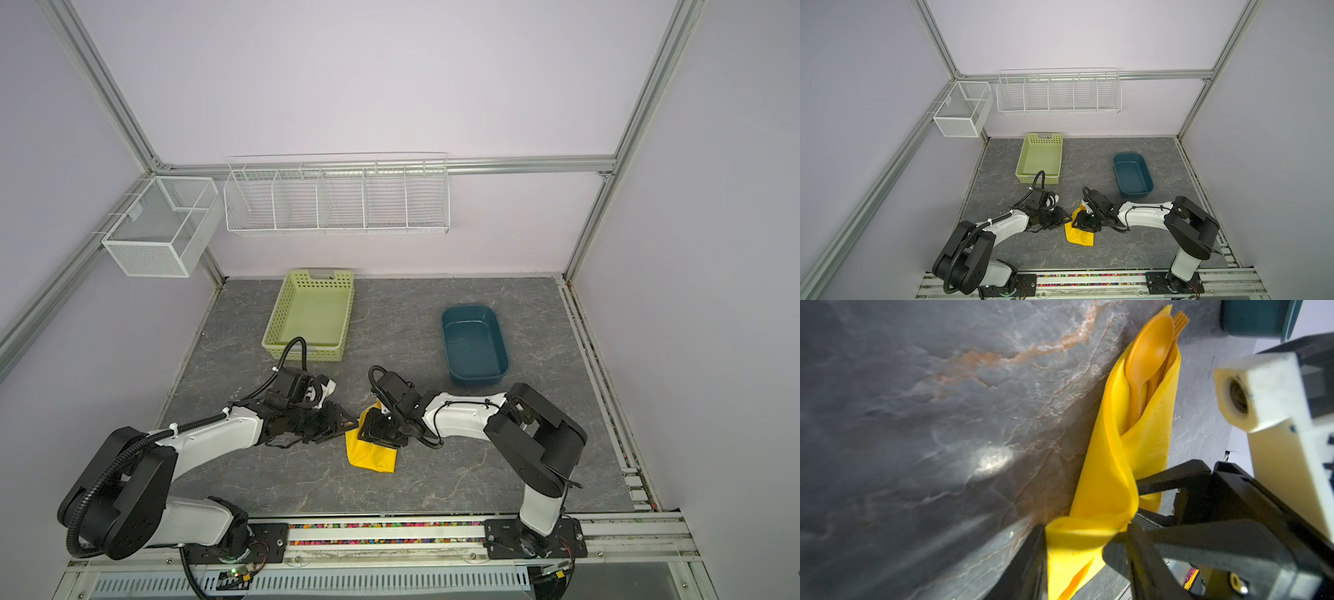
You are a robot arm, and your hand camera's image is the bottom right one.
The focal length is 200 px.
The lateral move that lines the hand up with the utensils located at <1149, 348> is 4.5 centimeters right.
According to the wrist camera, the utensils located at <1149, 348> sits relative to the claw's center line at 7.1 centimeters up.
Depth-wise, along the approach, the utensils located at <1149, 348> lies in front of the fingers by 7.6 centimeters.
